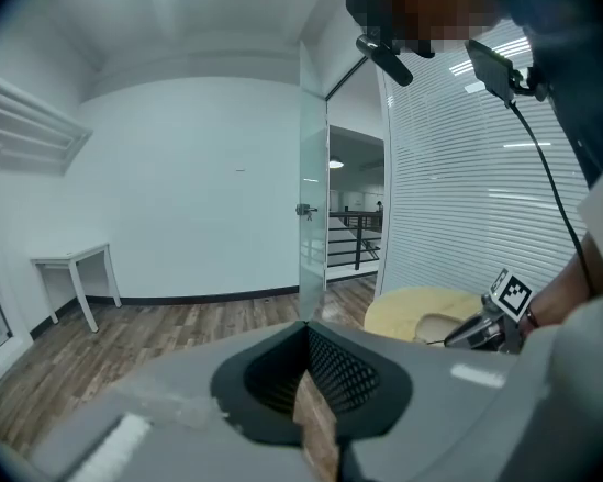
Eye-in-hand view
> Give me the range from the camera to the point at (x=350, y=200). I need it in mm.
Estimated at 2724 millimetres.
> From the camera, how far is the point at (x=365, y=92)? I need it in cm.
Close to 180.0 centimetres.
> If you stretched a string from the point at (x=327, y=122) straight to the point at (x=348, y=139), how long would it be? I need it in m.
~0.994 metres
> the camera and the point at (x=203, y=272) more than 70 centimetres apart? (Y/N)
Y
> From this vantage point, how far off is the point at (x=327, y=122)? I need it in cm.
Looks like 158.8 centimetres.
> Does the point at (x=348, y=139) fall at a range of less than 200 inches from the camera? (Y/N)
Y
